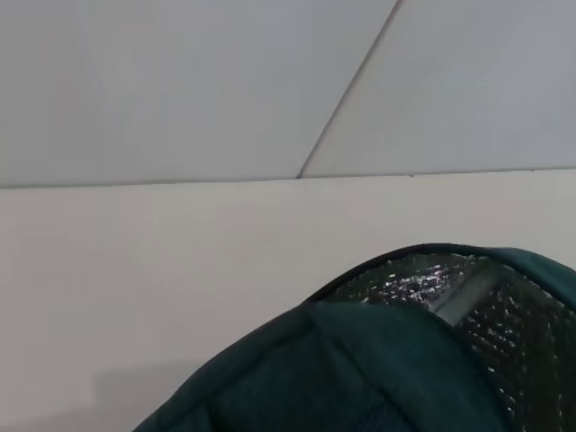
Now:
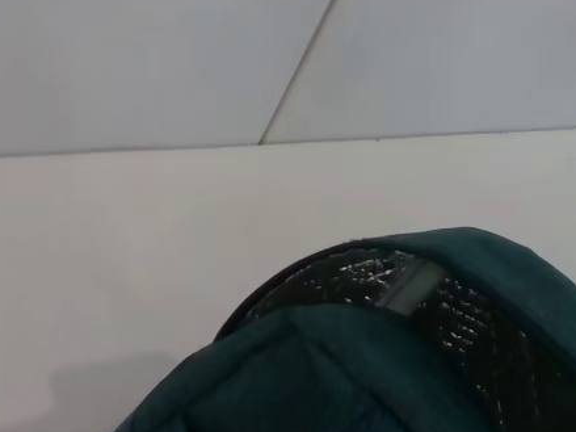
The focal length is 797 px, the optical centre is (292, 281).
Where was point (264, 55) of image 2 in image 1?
[306, 95]
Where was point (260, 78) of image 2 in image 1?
[301, 116]
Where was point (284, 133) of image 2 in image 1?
[322, 168]
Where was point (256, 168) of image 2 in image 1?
[293, 201]
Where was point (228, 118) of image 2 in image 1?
[269, 153]
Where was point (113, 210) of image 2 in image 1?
[156, 240]
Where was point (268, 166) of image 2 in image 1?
[305, 199]
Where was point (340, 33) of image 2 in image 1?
[380, 75]
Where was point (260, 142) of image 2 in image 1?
[298, 176]
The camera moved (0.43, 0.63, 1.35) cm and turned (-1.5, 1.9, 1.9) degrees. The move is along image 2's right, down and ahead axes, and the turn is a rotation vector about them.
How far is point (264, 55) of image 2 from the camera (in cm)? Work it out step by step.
In image 1: (306, 95)
Lens distortion: small
Without the rotation = (306, 95) rotated by (1.5, -1.9, -1.9) degrees = (273, 73)
Shift in y = 73 - 55 = 18 px
Pixels from centre = 73 - 281 = -208 px
Depth = (focal length · move down - pixels from centre · move ahead) / shift = (797 · 0.63 - (-208) · 1.35) / 18 = (502.11 - (-280.8)) / 18 = 782.91 / 18 = 43.5 cm
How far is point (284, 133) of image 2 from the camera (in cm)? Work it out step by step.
In image 1: (322, 168)
Lens distortion: small
Without the rotation = (322, 168) rotated by (1.5, -1.9, -1.9) degrees = (292, 146)
Shift in y = 146 - 133 = 13 px
Pixels from centre = 146 - 281 = -135 px
Depth = (focal length · move down - pixels from centre · move ahead) / shift = (797 · 0.63 - (-135) · 1.35) / 13 = (502.11 - (-182.25)) / 13 = 684.36 / 13 = 52.6 cm
